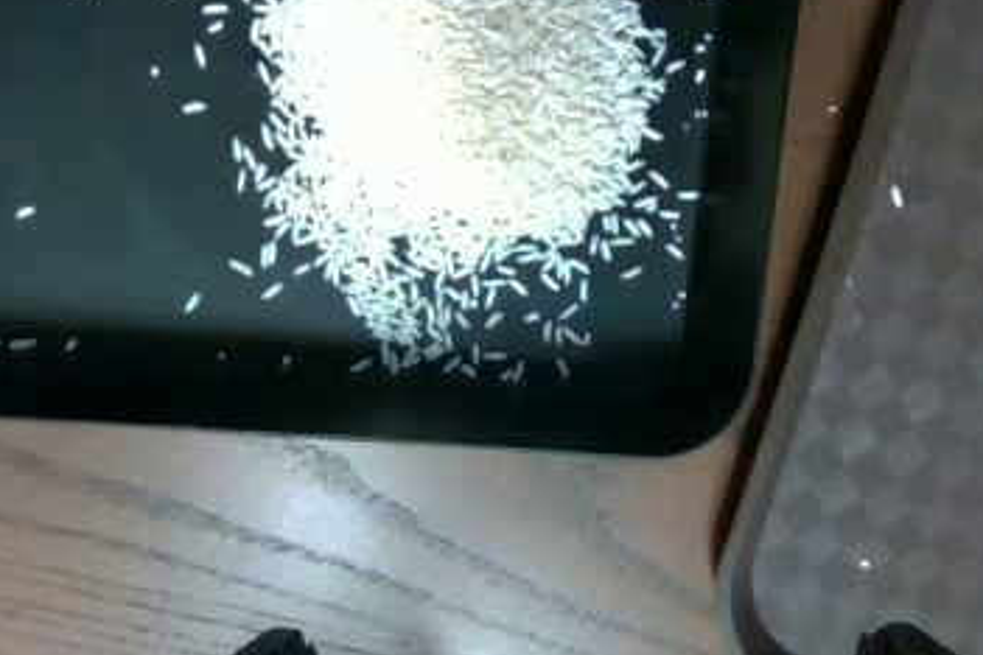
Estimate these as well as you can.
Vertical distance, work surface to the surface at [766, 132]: 0.024 m
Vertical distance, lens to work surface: 0.266 m
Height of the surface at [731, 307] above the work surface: 0.019 m
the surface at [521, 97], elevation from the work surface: 0.000 m
